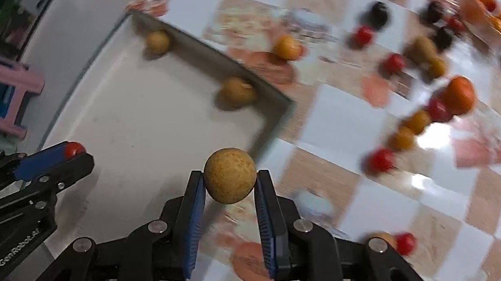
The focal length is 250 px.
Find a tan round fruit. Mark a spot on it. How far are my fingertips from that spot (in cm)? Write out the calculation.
Where the fingertips would meet: pixel (230, 185), depth ~ 12.9 cm
Tan round fruit: pixel (229, 173), depth ~ 10.8 cm
Ahead = object depth - fingertip depth = 10.8 - 12.9 = -2.1 cm
Right of the fingertips ~ -0.1 cm
Down from the fingertips ~ -1.1 cm
Total distance = sqrt(ahead**2 + right**2 + down**2) = sqrt((-2.1)**2 + (-0.1)**2 + (-1.1)**2) = 2.4 cm
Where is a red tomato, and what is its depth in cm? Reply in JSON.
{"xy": [71, 149], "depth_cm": 17.1}
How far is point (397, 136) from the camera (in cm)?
17.8
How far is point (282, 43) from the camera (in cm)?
21.7
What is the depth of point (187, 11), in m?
0.27
